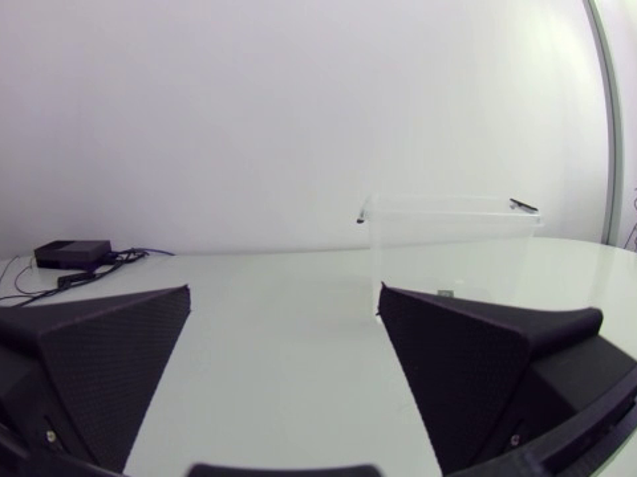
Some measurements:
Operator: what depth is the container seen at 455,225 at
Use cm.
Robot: Approx. 37.5 centimeters.
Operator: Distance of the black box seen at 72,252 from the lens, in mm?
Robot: Approx. 604 millimeters.
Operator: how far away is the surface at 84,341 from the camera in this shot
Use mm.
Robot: Approx. 46 millimeters.
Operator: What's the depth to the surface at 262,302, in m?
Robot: Approx. 0.527 meters.
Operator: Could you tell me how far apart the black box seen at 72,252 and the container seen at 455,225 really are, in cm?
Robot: Approx. 86.7 centimeters.
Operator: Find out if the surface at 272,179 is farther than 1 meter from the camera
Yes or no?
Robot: No.
